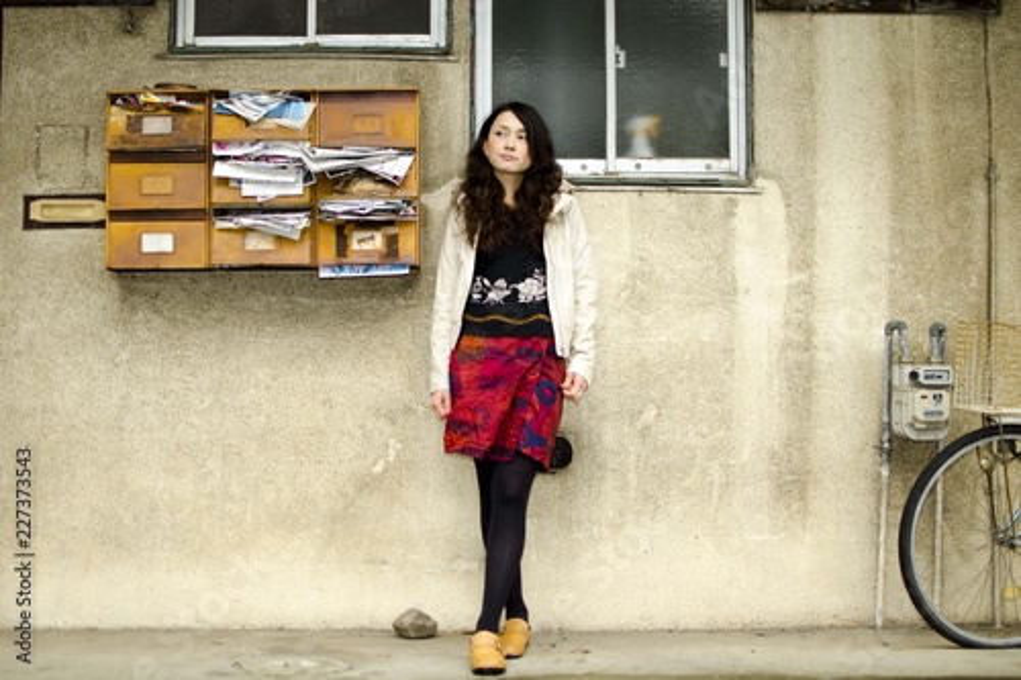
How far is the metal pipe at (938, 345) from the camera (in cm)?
530.9
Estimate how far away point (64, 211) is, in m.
5.36
